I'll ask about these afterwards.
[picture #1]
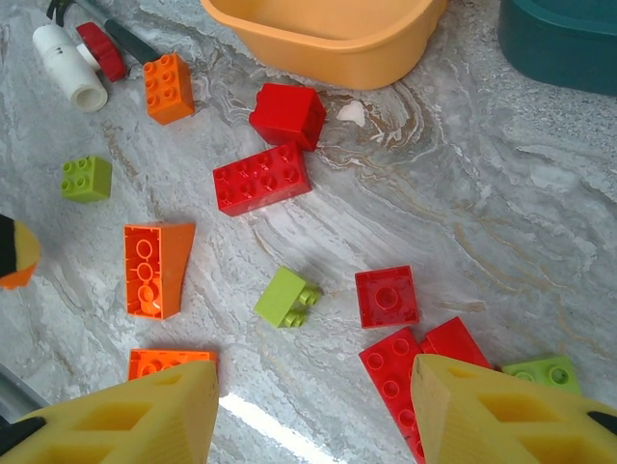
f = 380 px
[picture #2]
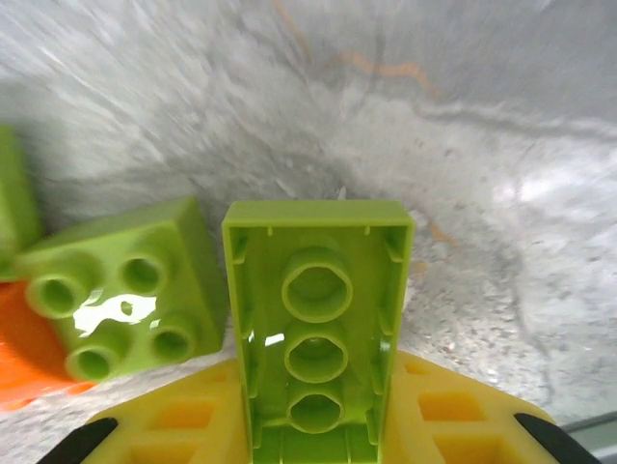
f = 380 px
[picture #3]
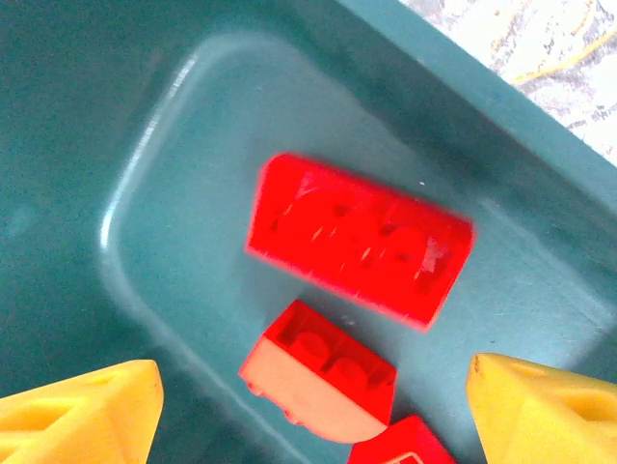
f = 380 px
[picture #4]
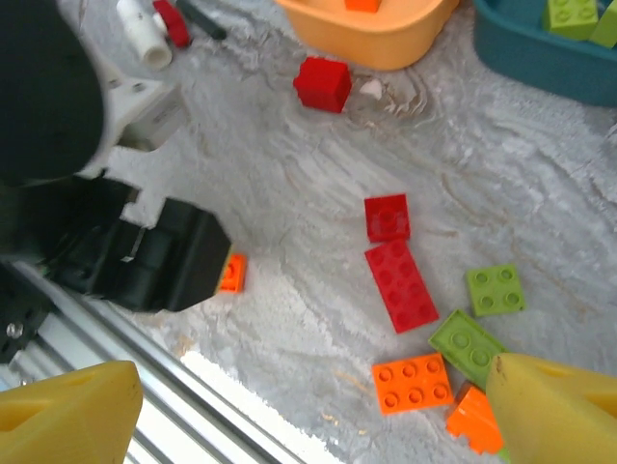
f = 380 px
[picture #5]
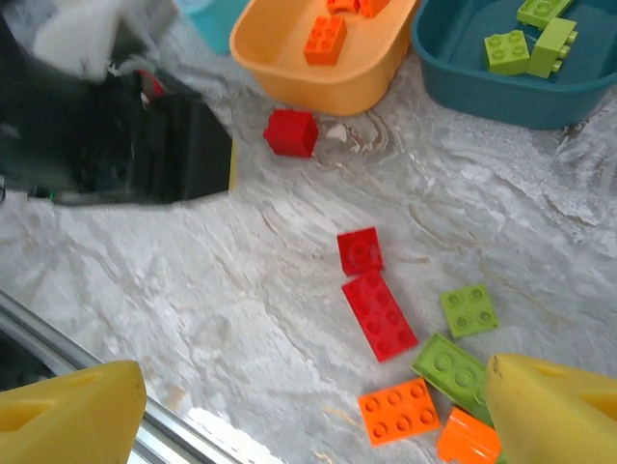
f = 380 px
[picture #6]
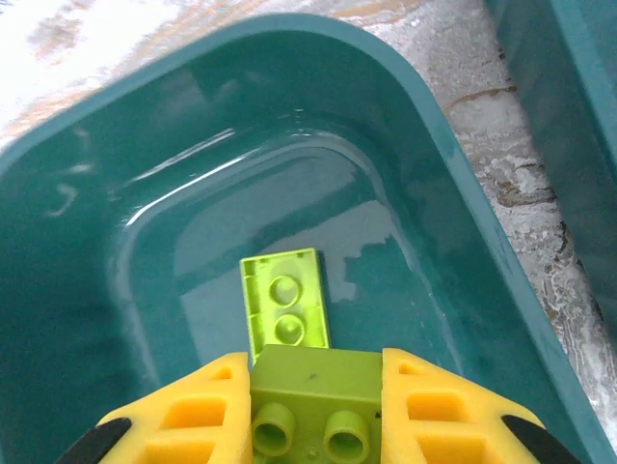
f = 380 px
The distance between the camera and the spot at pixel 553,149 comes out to 13.0 cm.
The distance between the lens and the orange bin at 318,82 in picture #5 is 31.3 cm.
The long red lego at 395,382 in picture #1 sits 20.1 cm from the camera.
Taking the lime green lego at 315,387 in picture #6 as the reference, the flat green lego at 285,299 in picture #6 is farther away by 7.9 cm.
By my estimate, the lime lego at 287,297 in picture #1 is 21.8 cm from the camera.
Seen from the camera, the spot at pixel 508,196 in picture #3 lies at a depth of 10.8 cm.
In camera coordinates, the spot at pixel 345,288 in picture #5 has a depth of 29.2 cm.
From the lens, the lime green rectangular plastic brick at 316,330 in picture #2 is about 7.7 cm away.
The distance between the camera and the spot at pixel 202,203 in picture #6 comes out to 17.7 cm.
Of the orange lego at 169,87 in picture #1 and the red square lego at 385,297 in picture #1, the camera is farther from the orange lego.
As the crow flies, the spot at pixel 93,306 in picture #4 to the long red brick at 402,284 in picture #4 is 28.2 cm.
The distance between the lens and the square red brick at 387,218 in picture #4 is 28.1 cm.
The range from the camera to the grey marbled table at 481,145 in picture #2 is 9.1 cm.
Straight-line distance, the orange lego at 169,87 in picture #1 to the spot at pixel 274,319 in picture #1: 20.3 cm.
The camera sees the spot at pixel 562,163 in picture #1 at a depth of 22.1 cm.
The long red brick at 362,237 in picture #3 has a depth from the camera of 10.8 cm.
